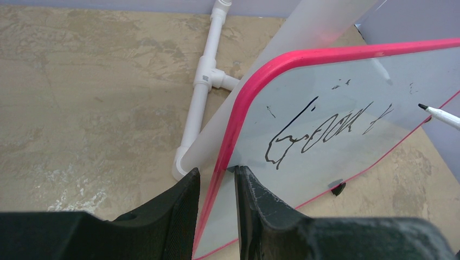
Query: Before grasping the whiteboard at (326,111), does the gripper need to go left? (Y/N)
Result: N.
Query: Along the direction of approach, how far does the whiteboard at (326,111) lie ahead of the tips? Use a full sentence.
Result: In the gripper's forward direction, the gap from the tips to the whiteboard at (326,111) measures 0.032 metres.
